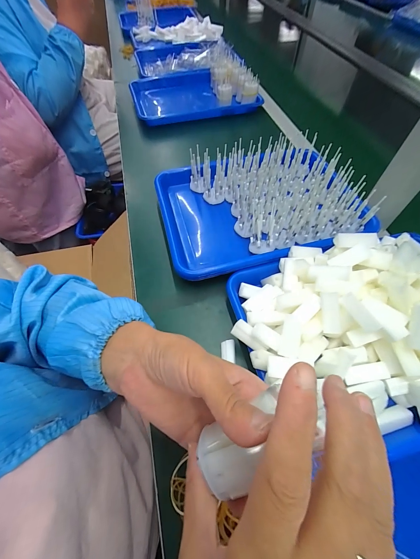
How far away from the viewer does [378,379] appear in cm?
26.4

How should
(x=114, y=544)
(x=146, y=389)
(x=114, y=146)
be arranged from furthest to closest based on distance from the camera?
(x=114, y=146) → (x=114, y=544) → (x=146, y=389)

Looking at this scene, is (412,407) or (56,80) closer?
(412,407)

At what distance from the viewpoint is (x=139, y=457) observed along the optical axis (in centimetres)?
33.8

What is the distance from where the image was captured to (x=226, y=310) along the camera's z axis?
0.348m

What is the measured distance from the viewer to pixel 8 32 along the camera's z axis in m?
0.623

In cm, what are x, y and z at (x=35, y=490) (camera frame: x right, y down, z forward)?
(-12.6, 15.3, 17.5)

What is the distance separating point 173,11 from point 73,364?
63.66 inches

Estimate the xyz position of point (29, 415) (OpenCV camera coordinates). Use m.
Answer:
(-0.145, 0.109, 0.194)

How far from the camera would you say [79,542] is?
204 mm

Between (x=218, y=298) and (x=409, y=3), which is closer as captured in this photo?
(x=218, y=298)

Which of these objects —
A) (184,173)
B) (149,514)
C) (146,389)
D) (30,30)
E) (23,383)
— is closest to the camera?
(146,389)

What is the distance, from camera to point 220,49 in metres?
0.765

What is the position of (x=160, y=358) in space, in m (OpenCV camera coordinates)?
(-0.034, 0.054, 0.163)

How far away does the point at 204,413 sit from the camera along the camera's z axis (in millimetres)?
182

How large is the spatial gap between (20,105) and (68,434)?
2.253 feet

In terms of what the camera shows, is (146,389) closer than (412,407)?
Yes

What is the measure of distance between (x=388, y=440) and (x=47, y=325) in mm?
373

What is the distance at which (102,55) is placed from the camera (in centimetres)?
124.6

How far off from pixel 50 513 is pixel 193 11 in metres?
1.709

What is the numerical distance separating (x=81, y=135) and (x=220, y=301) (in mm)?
876

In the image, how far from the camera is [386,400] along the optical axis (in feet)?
0.899

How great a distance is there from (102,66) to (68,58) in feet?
2.317
